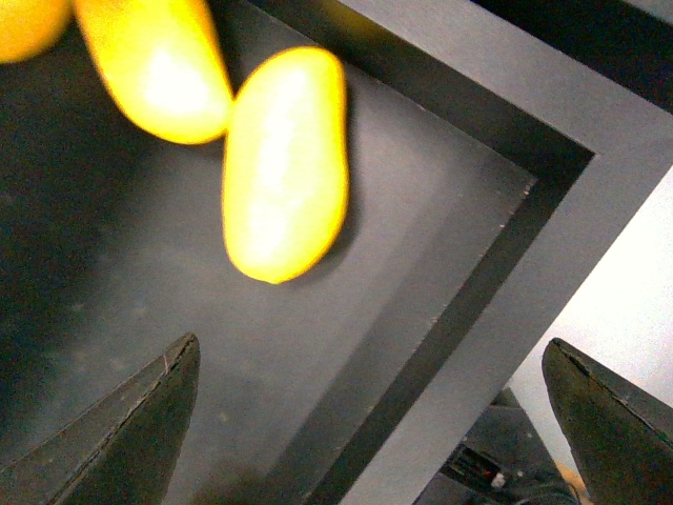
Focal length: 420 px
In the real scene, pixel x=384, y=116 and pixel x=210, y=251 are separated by 12.7 cm, point to point.
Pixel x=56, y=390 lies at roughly 26.7 cm from the camera.
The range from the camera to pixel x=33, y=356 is 26.9 cm.
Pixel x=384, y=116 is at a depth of 23.1 cm.
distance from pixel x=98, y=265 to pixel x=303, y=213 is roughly 15.1 cm
